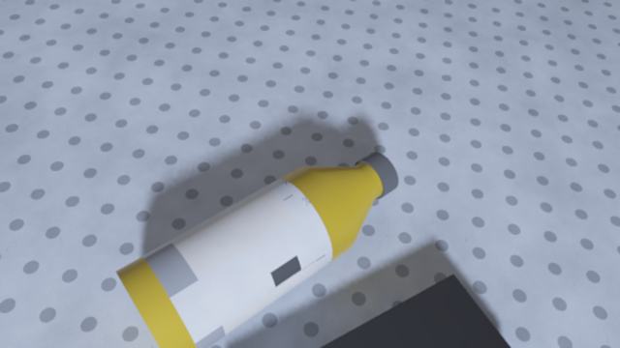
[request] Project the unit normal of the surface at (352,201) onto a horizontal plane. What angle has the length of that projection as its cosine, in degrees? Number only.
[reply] 46
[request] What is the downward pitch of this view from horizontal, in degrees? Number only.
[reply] 52
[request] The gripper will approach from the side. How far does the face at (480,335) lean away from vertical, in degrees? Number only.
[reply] 90
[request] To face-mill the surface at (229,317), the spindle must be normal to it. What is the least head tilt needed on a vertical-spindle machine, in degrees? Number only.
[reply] 71
